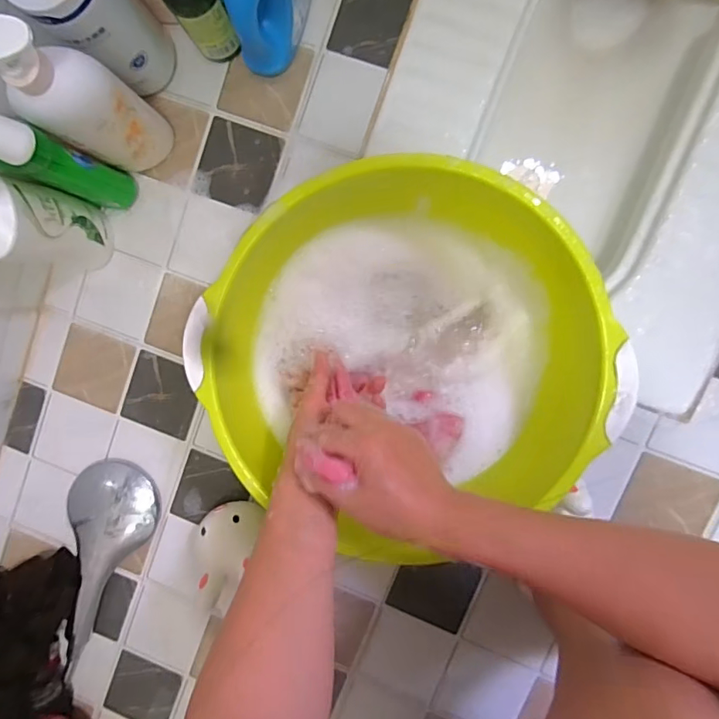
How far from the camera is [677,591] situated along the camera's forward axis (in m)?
0.284

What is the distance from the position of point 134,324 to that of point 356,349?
0.954 ft

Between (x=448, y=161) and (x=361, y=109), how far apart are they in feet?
0.660

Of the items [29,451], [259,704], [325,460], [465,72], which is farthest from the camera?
[29,451]

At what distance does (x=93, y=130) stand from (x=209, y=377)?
26.0cm

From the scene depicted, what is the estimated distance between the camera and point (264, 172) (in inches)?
22.63

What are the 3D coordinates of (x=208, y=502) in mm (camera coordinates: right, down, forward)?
(-204, 189, 637)

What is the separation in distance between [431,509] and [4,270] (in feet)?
1.691

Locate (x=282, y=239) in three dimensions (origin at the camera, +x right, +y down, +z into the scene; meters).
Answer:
(-0.084, -0.127, 0.508)

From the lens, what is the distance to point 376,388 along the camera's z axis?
1.670 feet

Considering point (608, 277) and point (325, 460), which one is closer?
point (325, 460)

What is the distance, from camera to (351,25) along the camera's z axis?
55.5 centimetres

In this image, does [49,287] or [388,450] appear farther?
[49,287]

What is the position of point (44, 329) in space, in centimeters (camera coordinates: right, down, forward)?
(-41.3, -3.9, 59.8)

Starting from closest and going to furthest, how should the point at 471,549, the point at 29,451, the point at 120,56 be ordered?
1. the point at 471,549
2. the point at 120,56
3. the point at 29,451

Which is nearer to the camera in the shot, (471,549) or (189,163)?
(471,549)

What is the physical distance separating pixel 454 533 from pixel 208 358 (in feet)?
0.862

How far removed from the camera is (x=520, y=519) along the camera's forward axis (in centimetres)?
33.9

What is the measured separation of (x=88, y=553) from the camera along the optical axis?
0.630m

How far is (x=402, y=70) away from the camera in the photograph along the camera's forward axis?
1.830 ft

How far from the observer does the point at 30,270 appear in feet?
1.799

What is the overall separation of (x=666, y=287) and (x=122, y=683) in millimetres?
870

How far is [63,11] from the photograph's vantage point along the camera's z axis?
383mm
